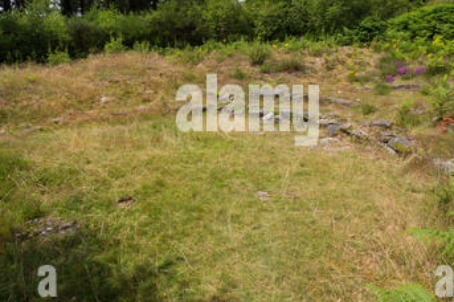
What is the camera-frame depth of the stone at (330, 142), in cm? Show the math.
Opposite edges: (319, 142), (340, 142)
True span parallel to the image plane: about 37.2 cm
Span in pixels = 340 - 319 = 21 px
Focal length: about 250 px
Distance from the camera = focal length * true span / span in pixels = 250 * 37.2 / 21 = 442.9 cm
